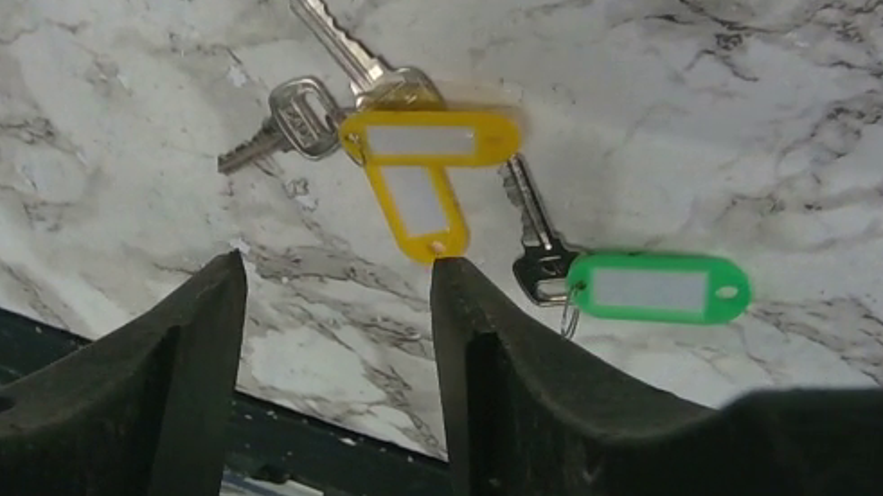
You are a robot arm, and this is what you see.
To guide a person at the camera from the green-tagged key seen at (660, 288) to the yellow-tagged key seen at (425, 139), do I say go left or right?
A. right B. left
B. left

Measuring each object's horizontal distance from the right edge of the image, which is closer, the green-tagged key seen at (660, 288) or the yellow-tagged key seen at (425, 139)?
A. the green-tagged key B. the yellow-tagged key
A. the green-tagged key

